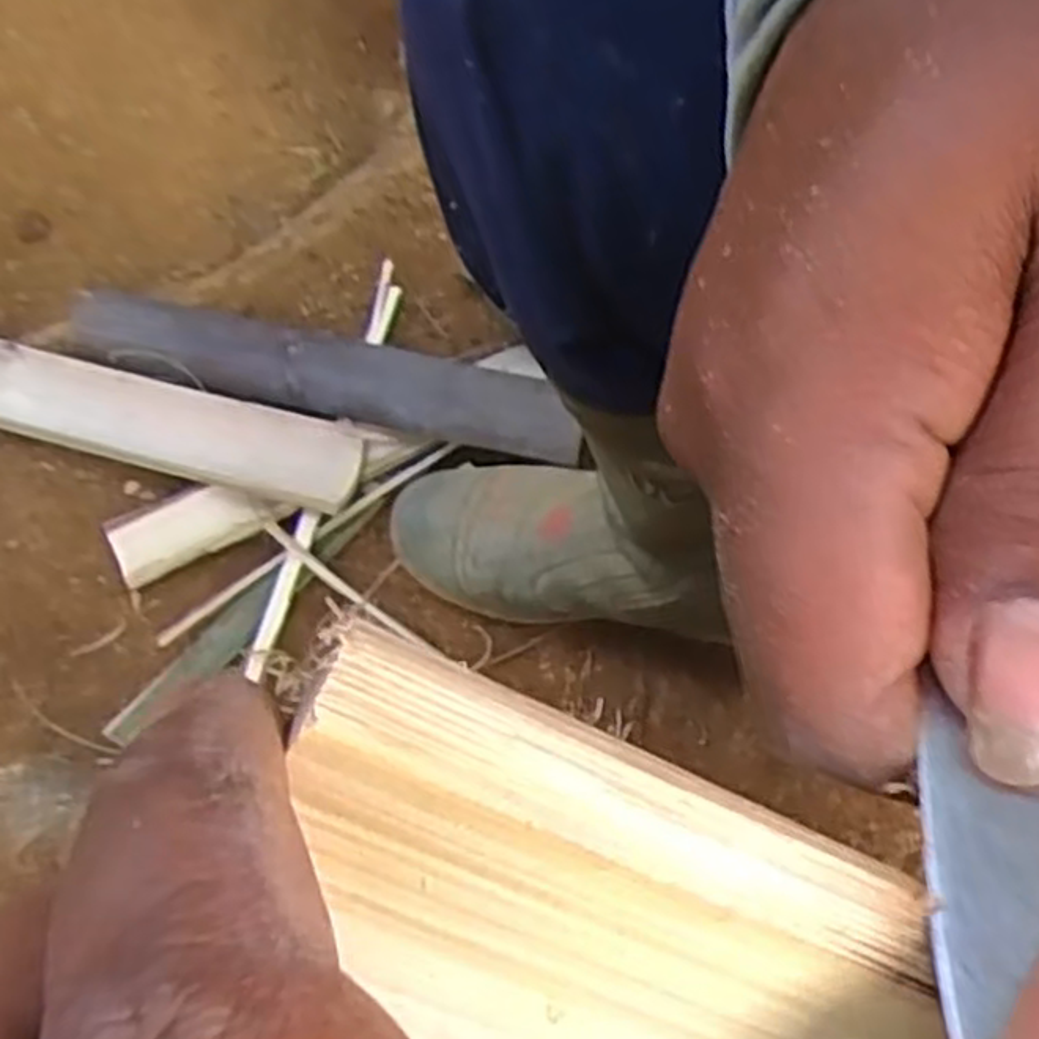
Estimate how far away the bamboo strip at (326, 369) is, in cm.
78.9
